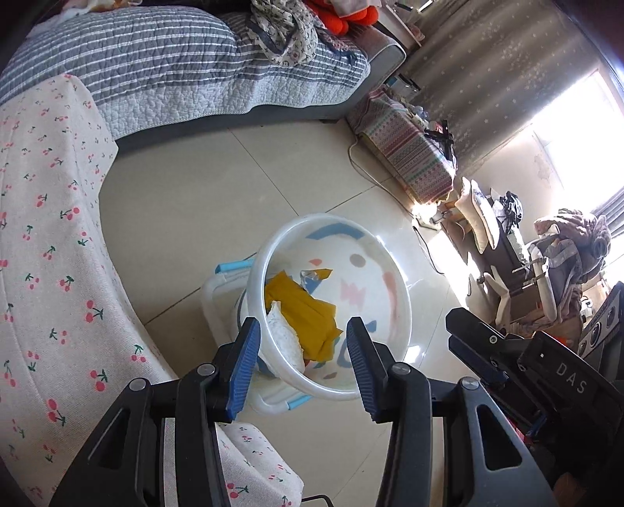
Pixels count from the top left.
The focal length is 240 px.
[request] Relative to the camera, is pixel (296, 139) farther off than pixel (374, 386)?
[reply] yep
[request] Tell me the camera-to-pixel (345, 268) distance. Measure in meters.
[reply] 0.327 m
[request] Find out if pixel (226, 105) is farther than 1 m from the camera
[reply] nope
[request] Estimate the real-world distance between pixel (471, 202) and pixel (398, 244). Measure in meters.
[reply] 0.783 m
